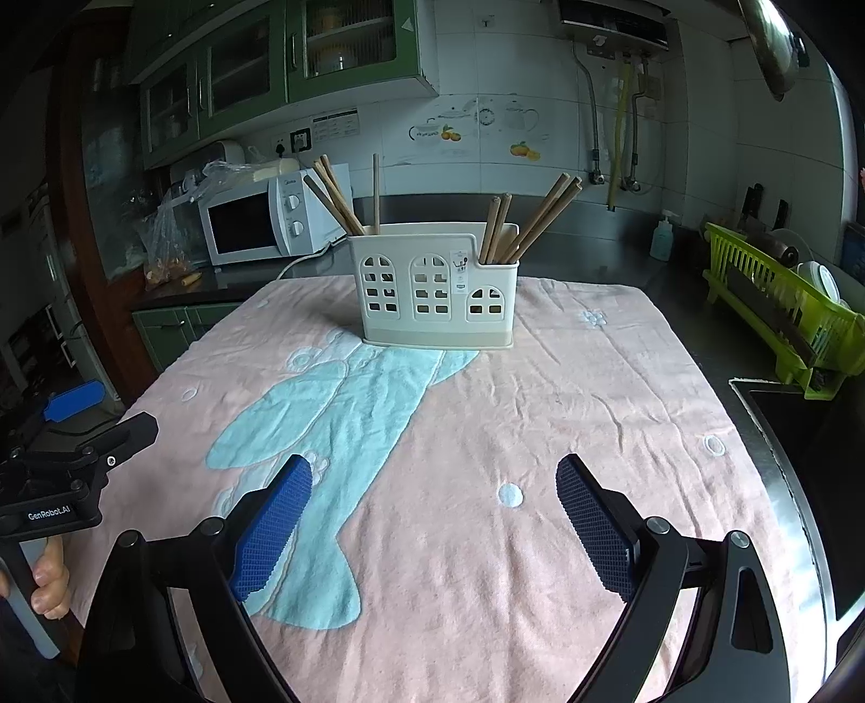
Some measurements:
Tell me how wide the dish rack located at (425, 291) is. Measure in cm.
18.8 cm, roughly.

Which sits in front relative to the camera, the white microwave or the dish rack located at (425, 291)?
The dish rack is closer.

